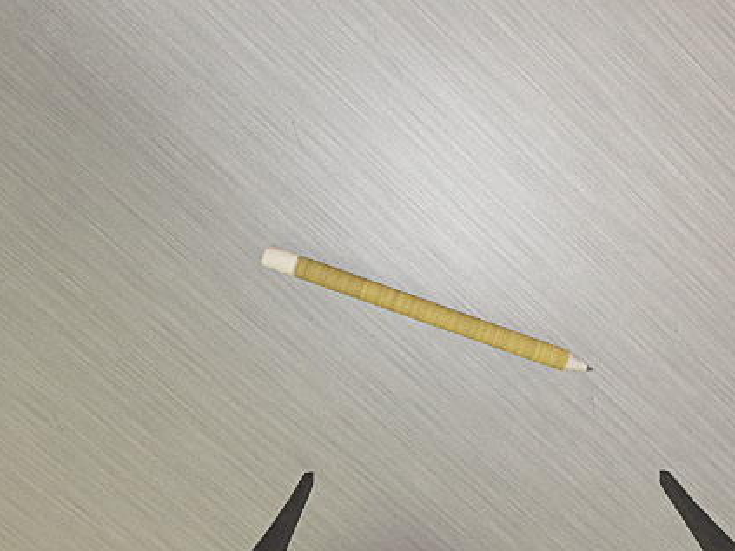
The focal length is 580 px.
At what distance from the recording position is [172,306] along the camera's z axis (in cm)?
24.2

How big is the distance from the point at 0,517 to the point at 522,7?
0.299 meters

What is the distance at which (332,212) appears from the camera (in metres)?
0.225

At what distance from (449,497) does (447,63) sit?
17.2 cm

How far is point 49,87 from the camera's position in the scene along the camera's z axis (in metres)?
0.232

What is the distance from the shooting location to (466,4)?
8.01 inches

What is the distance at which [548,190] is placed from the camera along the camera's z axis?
211 millimetres

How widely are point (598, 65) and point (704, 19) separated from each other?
3.9 centimetres

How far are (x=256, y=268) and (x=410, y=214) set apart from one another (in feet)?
0.210

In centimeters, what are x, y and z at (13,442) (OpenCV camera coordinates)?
(-14.7, 7.0, 26.4)

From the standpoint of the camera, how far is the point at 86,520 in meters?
0.266

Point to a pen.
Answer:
[421,310]

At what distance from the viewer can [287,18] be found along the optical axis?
0.214 metres

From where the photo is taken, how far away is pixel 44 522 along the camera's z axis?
26.9 cm

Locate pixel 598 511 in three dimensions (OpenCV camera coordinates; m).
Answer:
(0.096, 0.098, 0.232)
